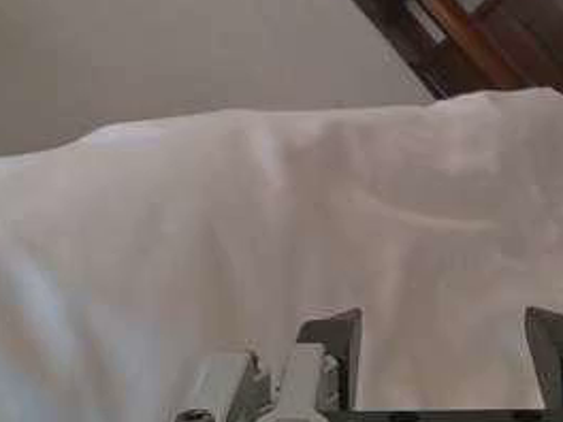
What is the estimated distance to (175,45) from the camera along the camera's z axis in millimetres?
948

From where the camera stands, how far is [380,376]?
1.466ft

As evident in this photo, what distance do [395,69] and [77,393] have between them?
130.4 centimetres

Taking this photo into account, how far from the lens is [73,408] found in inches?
10.94

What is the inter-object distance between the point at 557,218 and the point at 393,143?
356 millimetres

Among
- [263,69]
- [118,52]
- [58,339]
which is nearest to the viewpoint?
[58,339]

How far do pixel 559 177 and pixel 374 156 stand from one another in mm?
573

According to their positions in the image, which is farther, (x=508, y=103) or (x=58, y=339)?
(x=508, y=103)

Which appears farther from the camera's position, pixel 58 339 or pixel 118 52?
pixel 118 52

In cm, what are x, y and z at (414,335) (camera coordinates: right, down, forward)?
(8.0, 7.4, 50.3)

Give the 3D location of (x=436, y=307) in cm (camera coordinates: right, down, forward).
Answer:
(10.2, 6.4, 54.8)

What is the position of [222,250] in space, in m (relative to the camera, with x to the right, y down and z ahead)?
(-0.023, 0.016, 0.365)

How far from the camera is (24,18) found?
0.77m

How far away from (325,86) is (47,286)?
0.94 meters

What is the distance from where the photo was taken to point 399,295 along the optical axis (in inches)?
19.83

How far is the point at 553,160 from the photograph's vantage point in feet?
3.63

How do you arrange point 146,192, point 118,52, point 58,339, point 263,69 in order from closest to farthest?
point 58,339
point 146,192
point 118,52
point 263,69

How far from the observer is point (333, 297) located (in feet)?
1.43

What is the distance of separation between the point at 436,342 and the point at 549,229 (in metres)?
0.38

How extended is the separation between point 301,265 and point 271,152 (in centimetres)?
7.2

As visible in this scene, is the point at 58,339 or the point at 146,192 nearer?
the point at 58,339

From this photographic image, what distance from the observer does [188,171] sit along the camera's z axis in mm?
385

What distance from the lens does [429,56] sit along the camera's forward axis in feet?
10.25
